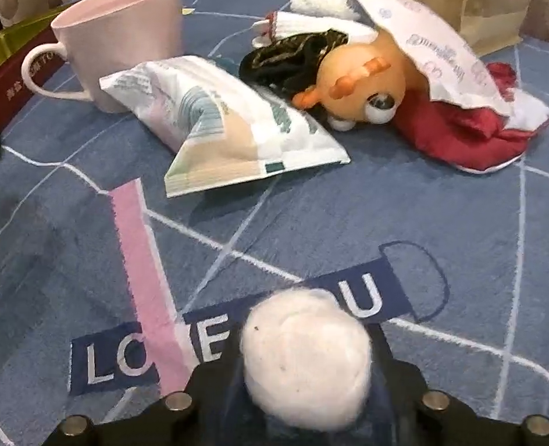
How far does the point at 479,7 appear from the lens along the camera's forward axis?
22.0cm

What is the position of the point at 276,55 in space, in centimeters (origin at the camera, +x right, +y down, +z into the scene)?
(0.0, -9.2, 18.1)

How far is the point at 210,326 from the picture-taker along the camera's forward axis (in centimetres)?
13.2

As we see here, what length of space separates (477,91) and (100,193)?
0.206 metres

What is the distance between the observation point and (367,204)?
0.541 ft

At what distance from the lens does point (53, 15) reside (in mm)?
343

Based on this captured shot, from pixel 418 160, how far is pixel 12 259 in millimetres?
226

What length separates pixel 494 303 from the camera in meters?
0.127

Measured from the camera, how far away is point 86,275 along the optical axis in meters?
0.149

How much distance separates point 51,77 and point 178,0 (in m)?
0.196

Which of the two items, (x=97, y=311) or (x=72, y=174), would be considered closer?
(x=97, y=311)

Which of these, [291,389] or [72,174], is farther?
[72,174]

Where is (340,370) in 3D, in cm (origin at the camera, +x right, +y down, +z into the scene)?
(1.7, 3.8, 8.5)

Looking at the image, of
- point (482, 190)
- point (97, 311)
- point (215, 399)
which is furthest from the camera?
point (482, 190)

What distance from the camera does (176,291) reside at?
0.468 ft

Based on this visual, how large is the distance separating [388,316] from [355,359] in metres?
0.049

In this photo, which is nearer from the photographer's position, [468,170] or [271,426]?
[271,426]

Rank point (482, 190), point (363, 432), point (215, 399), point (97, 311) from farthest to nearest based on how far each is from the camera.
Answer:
point (482, 190)
point (97, 311)
point (363, 432)
point (215, 399)

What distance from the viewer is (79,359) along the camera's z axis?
124 millimetres

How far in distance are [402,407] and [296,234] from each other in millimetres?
96

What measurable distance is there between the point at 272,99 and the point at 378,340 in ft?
0.430

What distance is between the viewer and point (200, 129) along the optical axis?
0.469ft

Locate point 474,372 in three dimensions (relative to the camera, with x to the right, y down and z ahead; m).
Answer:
(0.074, 0.056, 0.110)
